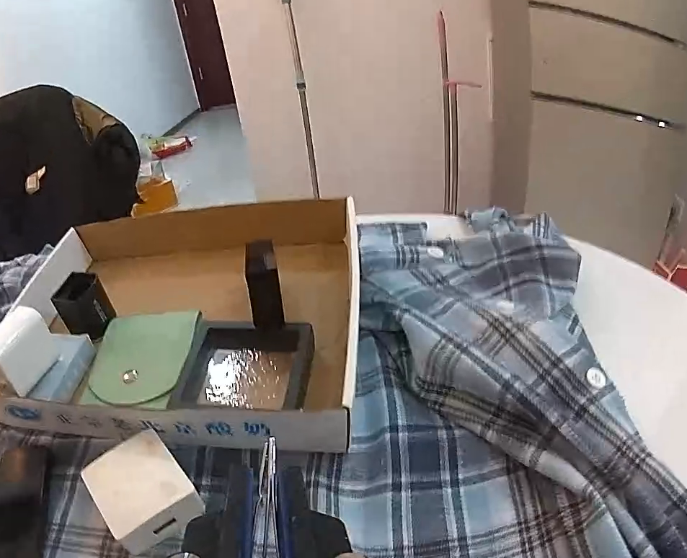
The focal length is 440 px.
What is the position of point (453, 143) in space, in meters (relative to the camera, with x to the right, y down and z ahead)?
(0.367, -0.447, 1.381)

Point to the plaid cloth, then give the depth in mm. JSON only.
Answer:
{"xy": [512, 459], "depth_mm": 200}

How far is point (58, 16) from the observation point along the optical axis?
1996mm

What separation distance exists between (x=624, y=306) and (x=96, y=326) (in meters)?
0.40

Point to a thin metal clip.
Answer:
(266, 459)

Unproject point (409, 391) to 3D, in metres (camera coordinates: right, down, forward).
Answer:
(0.037, 0.060, 0.235)

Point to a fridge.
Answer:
(612, 63)

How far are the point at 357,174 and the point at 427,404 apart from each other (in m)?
1.54

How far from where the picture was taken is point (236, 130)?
10.989 feet

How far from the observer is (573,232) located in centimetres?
123.0

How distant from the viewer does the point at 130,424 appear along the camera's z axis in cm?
19.7

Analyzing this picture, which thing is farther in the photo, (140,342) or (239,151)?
(239,151)

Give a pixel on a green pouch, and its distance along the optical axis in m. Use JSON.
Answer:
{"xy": [136, 369], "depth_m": 0.248}

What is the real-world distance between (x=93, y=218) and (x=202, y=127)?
249.3 cm

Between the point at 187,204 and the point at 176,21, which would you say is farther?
the point at 176,21

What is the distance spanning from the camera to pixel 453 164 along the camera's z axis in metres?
1.42

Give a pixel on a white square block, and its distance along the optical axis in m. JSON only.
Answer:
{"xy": [143, 494], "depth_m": 0.166}

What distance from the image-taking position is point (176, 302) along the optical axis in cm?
30.3

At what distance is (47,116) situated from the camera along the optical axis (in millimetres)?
1149

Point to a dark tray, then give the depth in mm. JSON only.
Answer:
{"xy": [244, 372], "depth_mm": 242}

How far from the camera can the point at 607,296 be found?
12.16 inches

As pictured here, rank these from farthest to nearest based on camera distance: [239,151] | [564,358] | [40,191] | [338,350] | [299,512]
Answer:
1. [239,151]
2. [40,191]
3. [338,350]
4. [564,358]
5. [299,512]

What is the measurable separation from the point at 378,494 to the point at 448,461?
0.04 metres
